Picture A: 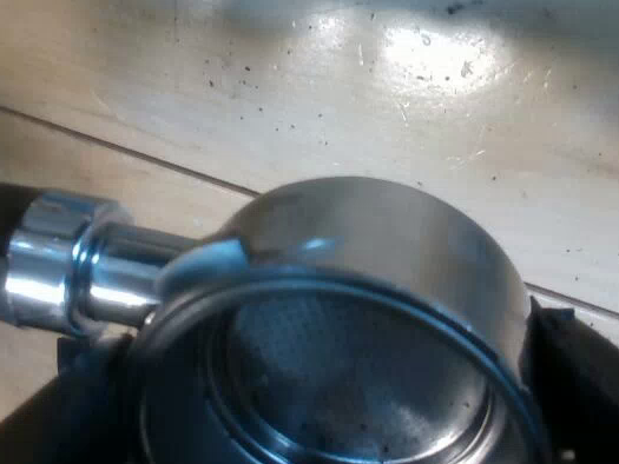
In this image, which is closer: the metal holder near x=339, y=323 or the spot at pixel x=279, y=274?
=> the spot at pixel x=279, y=274
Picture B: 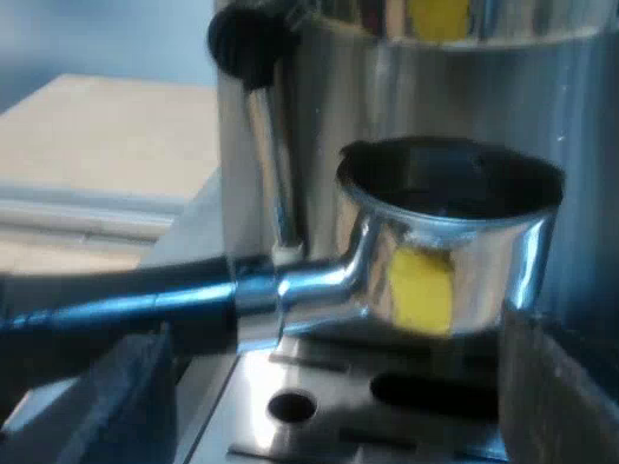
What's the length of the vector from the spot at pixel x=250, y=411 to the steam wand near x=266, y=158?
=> 3.9 inches
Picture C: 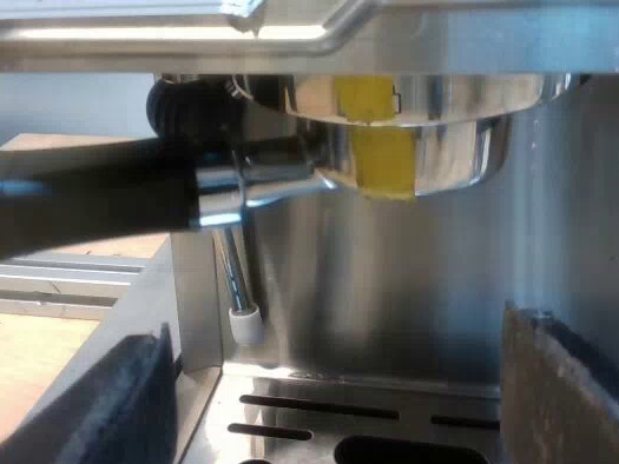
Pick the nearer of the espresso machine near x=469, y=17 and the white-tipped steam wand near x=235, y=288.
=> the espresso machine
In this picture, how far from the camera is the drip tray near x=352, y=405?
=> 11.7 inches
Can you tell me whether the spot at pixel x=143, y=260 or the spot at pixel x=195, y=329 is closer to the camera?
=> the spot at pixel x=195, y=329
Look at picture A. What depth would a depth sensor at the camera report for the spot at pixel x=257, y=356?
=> 4.8 inches
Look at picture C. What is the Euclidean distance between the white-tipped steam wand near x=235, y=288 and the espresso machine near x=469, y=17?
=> 7.6 inches
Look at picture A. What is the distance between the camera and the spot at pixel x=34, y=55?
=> 11.3 inches
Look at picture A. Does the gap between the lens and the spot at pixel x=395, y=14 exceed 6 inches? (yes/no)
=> yes
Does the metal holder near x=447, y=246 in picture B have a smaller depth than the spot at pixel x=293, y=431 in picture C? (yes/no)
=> yes
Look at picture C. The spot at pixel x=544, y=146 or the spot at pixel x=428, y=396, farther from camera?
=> the spot at pixel x=428, y=396
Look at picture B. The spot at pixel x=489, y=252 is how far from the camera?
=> 8.0 inches
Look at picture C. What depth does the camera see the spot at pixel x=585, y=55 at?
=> 4.5 inches
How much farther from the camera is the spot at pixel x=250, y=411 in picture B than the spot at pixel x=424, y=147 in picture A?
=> 1.8 inches
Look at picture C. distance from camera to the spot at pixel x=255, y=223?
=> 11.1 inches
